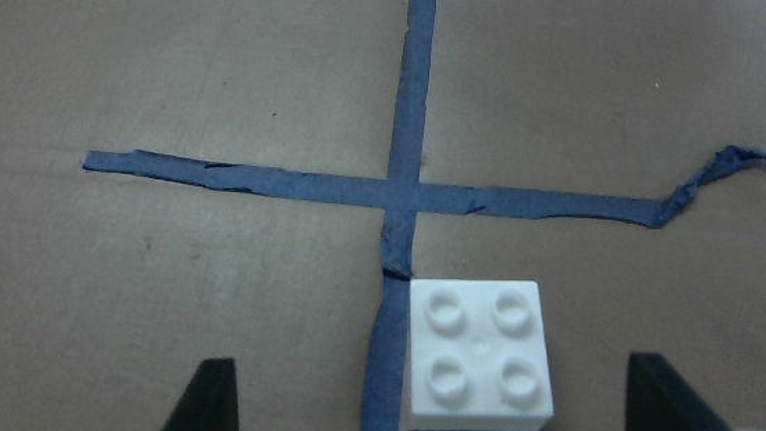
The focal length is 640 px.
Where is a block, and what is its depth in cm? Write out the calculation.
Location: (480, 372)
Endpoints: (411, 356), (545, 356)
Apparent size = 545 - 411 = 134 px
True size ≈ 3.1 cm
Distance = focal length × true size / apparent size = 640 × 3.1 / 134 = 14.8 cm
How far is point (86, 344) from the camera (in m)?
0.176
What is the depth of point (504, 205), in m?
0.196
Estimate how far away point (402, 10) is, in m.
0.244
